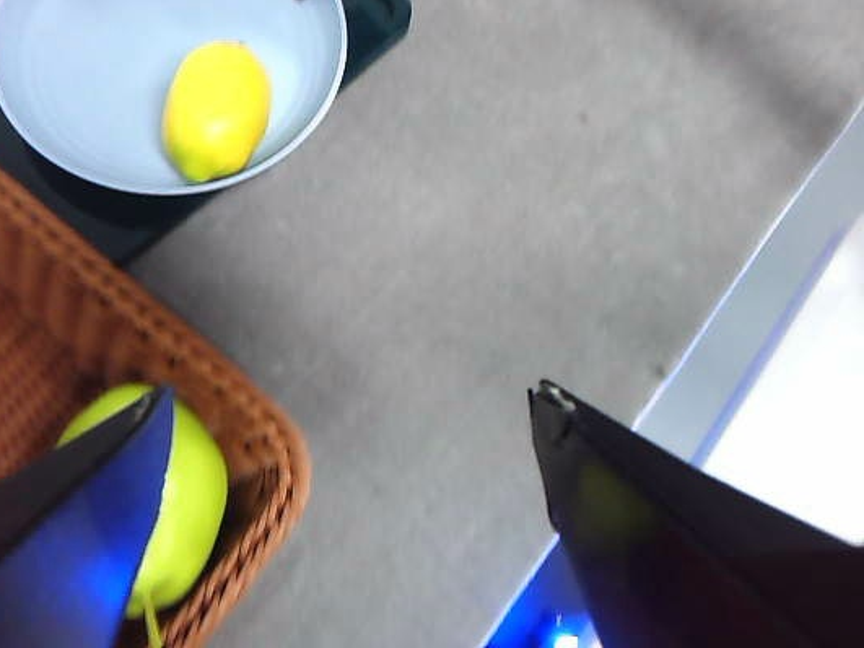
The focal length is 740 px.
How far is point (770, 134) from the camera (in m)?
0.480
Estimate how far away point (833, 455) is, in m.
0.394
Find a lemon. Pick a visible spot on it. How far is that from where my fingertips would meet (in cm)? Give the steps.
Where the fingertips would meet: pixel (361, 436), depth ~ 12.3 cm
Lemon: pixel (218, 98), depth ~ 38.8 cm
Ahead = object depth - fingertip depth = 38.8 - 12.3 = 26.5 cm
Right of the fingertips ~ -7.3 cm
Down from the fingertips ~ -11.4 cm
Distance = sqrt(ahead**2 + right**2 + down**2) = sqrt(26.5**2 + (-7.3)**2 + (-11.4)**2) = 29.8 cm
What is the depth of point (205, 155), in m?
0.390
